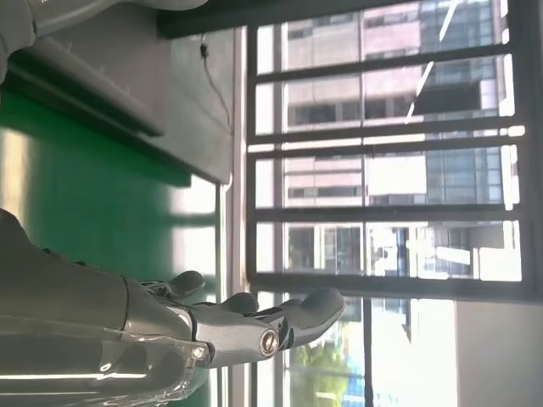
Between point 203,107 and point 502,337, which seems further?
point 502,337

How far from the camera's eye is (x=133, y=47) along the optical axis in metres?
0.462

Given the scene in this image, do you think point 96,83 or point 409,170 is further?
point 409,170

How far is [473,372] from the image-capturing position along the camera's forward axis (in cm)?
294.6

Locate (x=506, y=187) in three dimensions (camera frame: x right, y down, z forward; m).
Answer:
(1.900, -0.126, 3.093)

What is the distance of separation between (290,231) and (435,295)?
4.443ft

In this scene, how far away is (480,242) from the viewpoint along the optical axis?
3096 millimetres

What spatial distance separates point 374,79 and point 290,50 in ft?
3.095

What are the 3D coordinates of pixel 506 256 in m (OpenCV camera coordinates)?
(1.860, 0.422, 3.020)

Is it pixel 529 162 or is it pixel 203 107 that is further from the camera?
pixel 529 162

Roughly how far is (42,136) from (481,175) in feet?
11.221

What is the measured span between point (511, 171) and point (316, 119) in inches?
67.35

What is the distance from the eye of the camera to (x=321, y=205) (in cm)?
351.6

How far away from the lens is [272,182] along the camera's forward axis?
3.695 m

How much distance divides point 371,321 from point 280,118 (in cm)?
212.7

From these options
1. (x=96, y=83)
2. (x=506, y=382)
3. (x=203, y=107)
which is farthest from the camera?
(x=506, y=382)

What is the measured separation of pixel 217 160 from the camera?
85.1 centimetres

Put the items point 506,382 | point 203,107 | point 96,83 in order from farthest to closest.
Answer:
point 506,382 → point 203,107 → point 96,83

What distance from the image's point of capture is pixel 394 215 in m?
3.314

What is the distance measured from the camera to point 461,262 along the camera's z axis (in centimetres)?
311.7

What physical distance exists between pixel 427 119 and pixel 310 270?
5.628 feet

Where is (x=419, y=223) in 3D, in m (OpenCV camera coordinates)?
(1.273, 0.174, 3.259)

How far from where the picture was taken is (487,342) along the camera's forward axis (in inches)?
116.36
